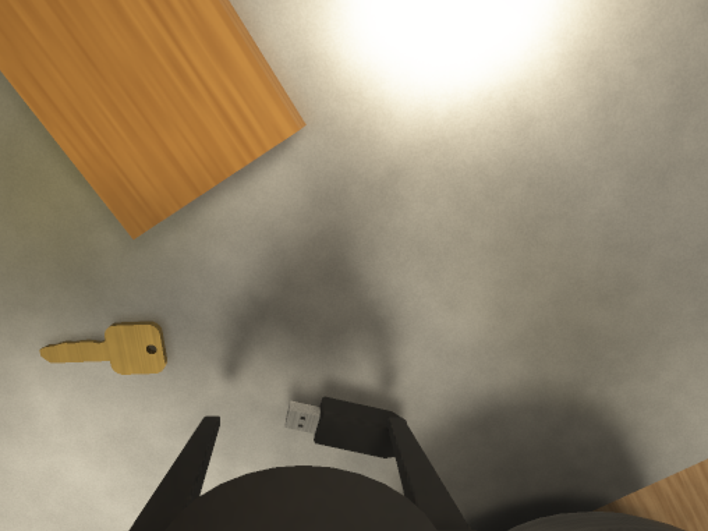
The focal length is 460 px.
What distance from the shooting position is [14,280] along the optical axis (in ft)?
0.52

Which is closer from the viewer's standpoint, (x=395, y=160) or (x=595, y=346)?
(x=395, y=160)

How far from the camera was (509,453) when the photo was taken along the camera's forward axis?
0.635 feet

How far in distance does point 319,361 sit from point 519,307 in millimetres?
76

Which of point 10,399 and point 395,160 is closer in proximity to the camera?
point 395,160

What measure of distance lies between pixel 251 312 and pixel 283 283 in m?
0.02

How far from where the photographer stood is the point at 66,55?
0.11m

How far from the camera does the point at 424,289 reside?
0.17 m

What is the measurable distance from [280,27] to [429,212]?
7.6cm

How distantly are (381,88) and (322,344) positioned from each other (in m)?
0.09

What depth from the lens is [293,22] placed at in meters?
0.14

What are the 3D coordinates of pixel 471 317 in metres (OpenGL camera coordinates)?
(0.043, -0.019, -0.172)

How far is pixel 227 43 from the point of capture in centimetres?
10.7

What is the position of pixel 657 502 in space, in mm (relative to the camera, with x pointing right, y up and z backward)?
(129, -101, -206)

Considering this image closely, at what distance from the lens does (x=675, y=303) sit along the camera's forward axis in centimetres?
17.4

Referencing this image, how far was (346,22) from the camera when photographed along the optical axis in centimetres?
13.8
